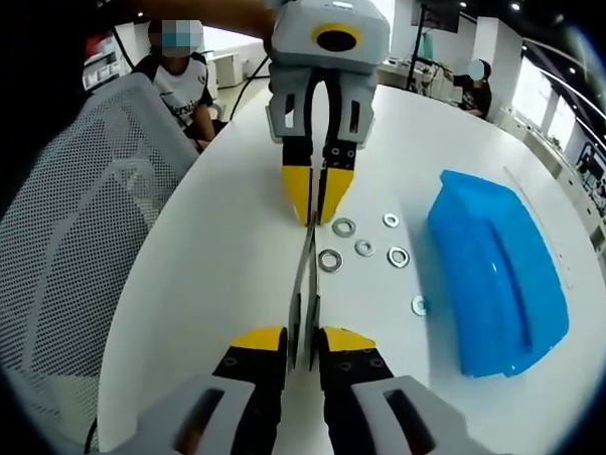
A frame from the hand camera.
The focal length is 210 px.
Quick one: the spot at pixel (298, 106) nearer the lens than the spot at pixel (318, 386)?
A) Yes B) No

B)

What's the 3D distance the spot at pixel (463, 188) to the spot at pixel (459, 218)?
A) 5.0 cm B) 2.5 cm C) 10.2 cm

A)

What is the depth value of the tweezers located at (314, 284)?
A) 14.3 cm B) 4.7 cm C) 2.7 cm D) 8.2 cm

A)

